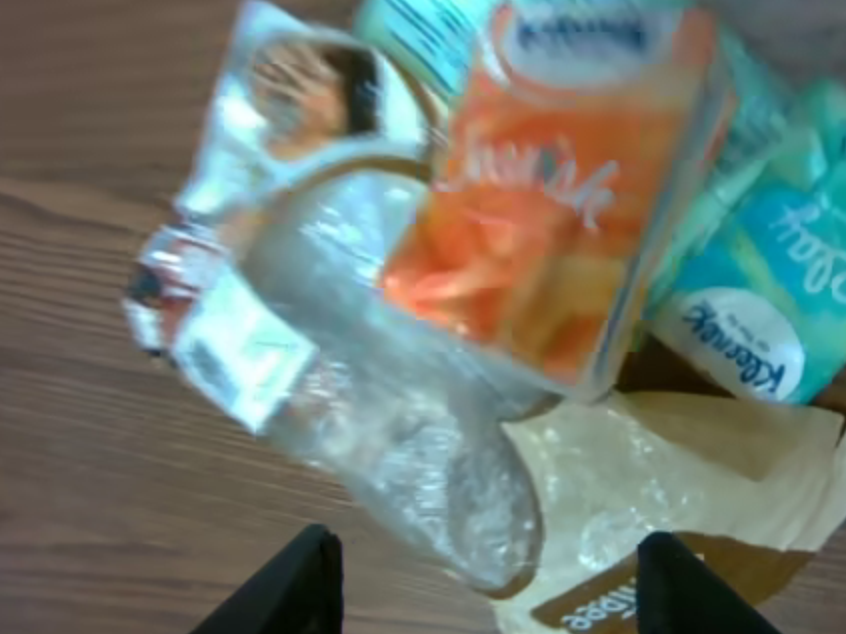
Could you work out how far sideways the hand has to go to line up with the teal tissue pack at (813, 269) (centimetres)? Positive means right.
+7.3

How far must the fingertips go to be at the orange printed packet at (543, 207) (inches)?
2.5

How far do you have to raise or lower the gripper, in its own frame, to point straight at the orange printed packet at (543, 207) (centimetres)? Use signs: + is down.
-4.0

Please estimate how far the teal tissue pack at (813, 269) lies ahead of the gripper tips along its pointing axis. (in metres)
0.075

